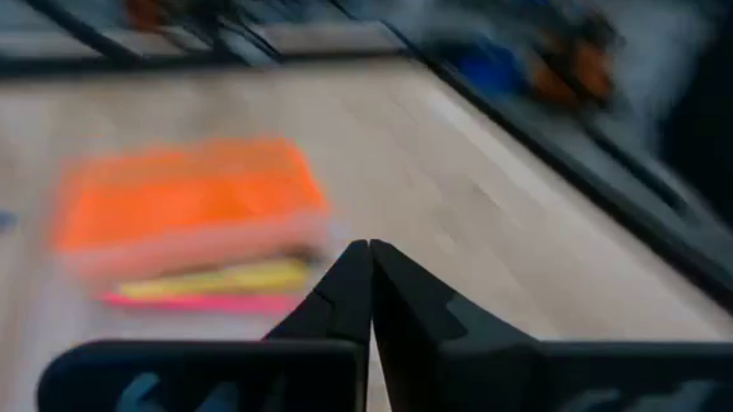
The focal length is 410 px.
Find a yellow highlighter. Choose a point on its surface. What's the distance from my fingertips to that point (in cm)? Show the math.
Where the fingertips would meet: at (367, 254), depth ≈ 10.9 cm
Yellow highlighter: at (281, 274), depth ≈ 33.4 cm
Forward = object depth - fingertip depth = 33.4 - 10.9 = 22.5 cm
Right of the fingertips ≈ -4.8 cm
Down from the fingertips ≈ 5.5 cm
Total distance = √(forward² + right² + down²) = √(22.5² + (-4.8)² + 5.5²) = 23.7 cm
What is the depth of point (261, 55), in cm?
67.4
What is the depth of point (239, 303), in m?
0.308
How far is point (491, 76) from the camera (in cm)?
250.1
